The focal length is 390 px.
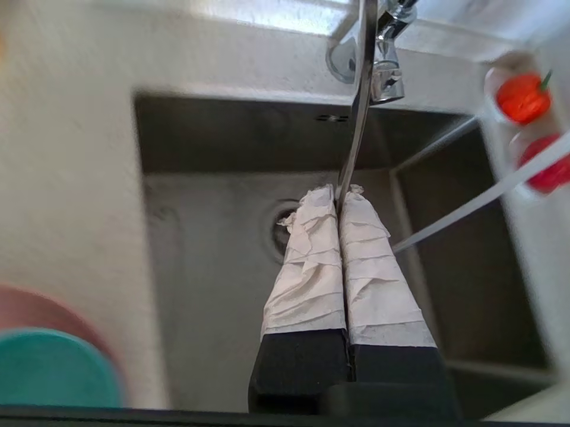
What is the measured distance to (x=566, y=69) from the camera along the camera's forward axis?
2.006 ft

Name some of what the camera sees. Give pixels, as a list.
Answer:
- spoon (357, 107)

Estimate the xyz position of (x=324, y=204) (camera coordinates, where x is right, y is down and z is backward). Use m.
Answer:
(0.012, -0.003, -0.119)

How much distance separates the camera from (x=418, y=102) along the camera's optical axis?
1.864 ft

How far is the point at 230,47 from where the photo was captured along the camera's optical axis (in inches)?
17.62

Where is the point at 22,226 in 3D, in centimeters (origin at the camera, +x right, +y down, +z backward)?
(-21.0, 1.1, -31.3)

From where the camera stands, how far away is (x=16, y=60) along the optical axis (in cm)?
34.8

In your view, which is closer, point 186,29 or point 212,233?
point 186,29

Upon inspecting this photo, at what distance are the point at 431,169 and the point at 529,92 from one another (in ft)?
0.645

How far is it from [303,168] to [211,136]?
0.685 feet

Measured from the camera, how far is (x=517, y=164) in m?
0.597

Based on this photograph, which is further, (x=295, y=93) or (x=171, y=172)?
(x=171, y=172)

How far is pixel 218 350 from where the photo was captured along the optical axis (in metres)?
0.576

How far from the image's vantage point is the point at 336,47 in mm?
497

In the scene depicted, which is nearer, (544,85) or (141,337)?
(141,337)

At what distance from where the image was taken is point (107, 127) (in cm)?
36.4

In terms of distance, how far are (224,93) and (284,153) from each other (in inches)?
7.72

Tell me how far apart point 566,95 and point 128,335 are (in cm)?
71.8
